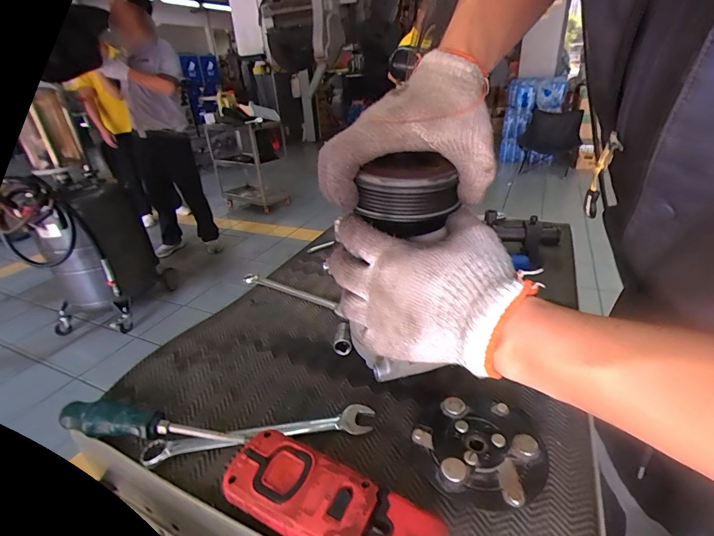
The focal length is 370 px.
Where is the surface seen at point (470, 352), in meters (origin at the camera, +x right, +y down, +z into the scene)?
(0.078, 0.058, 0.251)

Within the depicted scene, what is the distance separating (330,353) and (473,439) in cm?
19.0

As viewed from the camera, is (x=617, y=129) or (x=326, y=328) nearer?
(x=617, y=129)

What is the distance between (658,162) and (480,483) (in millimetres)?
232

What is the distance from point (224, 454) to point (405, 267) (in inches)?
8.88

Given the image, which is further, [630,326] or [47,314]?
[47,314]

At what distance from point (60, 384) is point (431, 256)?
1.87m

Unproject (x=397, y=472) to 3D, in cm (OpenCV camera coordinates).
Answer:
(3.3, 16.6, 29.8)

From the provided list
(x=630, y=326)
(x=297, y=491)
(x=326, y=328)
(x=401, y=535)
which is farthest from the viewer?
(x=326, y=328)

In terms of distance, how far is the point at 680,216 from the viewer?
0.649 ft

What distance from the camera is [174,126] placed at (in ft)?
7.43

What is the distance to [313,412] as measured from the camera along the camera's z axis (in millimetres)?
353

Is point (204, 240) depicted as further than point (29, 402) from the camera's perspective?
Yes

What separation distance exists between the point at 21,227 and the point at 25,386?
64.0 cm

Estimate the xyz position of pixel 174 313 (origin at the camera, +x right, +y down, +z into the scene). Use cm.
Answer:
(-98.9, 24.9, 198.6)

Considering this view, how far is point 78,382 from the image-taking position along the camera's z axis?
1.55 metres

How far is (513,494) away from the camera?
0.26 meters

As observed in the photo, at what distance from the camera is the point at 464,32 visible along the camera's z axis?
31.8cm

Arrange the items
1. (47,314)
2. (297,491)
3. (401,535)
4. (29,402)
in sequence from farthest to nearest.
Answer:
(47,314), (29,402), (297,491), (401,535)

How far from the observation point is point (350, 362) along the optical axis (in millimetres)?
423

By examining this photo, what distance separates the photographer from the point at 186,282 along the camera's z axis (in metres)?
2.22

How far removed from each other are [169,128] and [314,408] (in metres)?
2.30

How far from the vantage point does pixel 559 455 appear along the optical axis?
0.30m
